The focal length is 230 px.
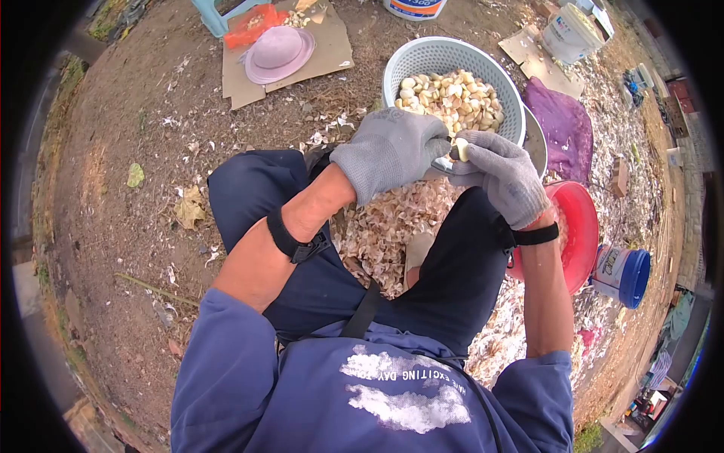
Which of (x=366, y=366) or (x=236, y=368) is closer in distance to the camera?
(x=236, y=368)

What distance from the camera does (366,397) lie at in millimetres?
208

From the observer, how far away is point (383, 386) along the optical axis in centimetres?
23.6

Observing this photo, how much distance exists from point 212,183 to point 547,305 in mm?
503

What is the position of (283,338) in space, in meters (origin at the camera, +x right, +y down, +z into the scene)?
(-0.150, 0.193, 0.370)

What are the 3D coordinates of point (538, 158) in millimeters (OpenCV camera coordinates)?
(703, -296, 727)

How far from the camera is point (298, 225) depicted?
0.796 feet

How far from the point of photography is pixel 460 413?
175 mm

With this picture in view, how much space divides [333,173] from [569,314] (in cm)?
38.0

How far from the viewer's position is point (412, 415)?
0.200 metres

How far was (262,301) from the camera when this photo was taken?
266mm

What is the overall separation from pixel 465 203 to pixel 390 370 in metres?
0.318

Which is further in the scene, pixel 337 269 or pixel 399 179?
pixel 337 269

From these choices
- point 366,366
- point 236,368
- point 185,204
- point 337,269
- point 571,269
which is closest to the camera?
point 236,368

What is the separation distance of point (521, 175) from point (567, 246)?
1.807ft

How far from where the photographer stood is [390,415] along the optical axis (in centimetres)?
19.7

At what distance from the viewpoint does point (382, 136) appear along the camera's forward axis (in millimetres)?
222

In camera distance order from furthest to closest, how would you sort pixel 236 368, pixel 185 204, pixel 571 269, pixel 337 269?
pixel 185 204 → pixel 571 269 → pixel 337 269 → pixel 236 368

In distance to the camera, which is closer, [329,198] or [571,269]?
[329,198]

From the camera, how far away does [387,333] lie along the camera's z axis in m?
0.368

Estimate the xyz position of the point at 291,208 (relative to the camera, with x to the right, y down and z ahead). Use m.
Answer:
(-0.081, -0.025, 0.242)

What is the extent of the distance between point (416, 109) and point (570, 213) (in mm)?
589

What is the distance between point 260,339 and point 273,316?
0.116 m
